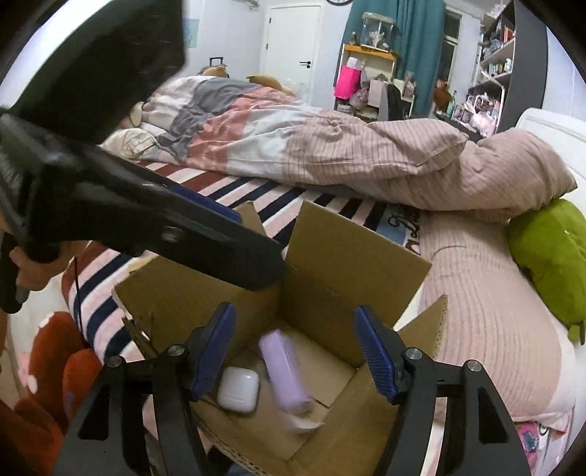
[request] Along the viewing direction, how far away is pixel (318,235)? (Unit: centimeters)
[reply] About 20.4 centimeters.
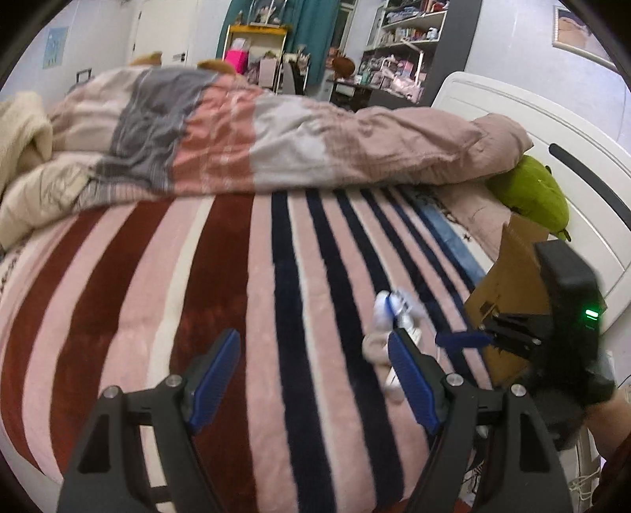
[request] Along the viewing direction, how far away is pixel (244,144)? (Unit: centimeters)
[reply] About 40.1 centimeters.
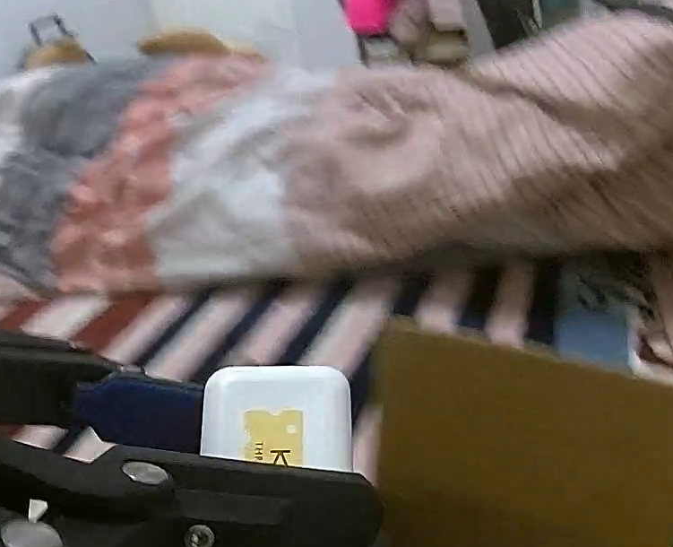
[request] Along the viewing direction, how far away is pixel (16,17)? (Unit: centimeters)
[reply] About 225.7 centimeters.
